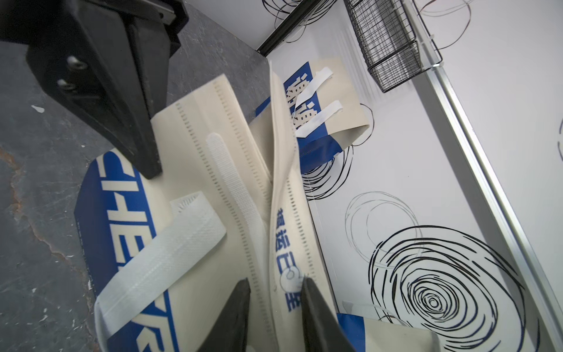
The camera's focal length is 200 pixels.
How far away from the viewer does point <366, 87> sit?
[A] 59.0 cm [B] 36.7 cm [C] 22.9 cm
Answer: [A]
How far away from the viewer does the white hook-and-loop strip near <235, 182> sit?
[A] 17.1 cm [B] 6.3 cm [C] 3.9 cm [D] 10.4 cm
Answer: [D]
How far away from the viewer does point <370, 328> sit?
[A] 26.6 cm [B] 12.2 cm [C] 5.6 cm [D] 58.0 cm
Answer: [A]
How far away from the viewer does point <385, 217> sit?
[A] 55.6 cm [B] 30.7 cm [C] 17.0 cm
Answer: [A]
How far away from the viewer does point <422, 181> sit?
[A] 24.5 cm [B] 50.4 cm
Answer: [B]
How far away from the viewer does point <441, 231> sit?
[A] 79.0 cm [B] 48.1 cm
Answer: [B]
